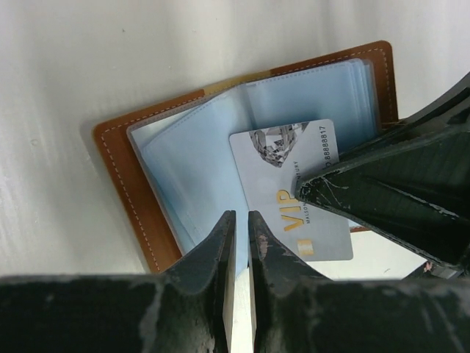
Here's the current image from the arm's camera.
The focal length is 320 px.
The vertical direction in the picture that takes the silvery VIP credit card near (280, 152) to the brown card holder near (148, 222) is down.
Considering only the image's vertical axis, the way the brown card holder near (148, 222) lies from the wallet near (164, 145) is down.
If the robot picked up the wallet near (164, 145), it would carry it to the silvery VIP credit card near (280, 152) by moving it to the right in the frame.
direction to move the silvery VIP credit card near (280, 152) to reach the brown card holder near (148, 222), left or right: left
